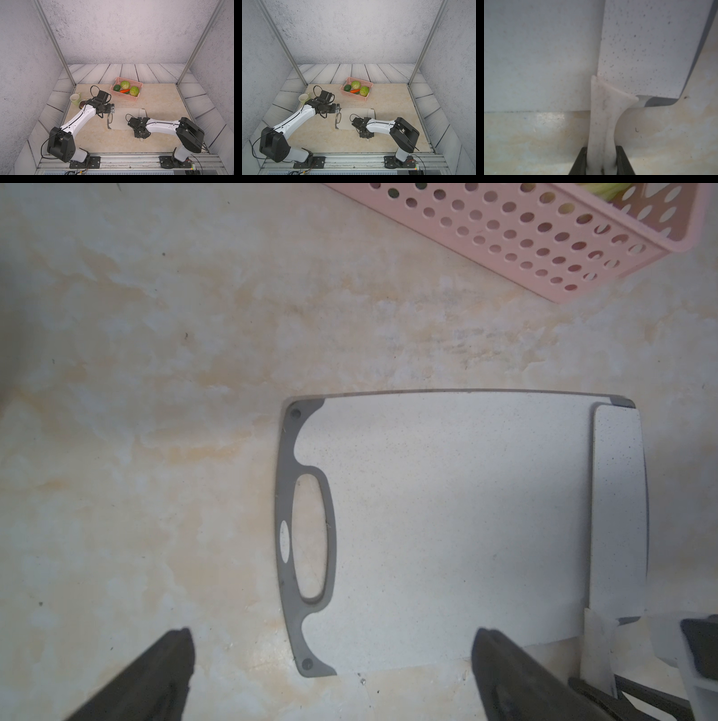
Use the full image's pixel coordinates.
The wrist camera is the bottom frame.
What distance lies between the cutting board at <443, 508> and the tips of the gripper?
Around 182 mm to the cutting board at <443, 508>.
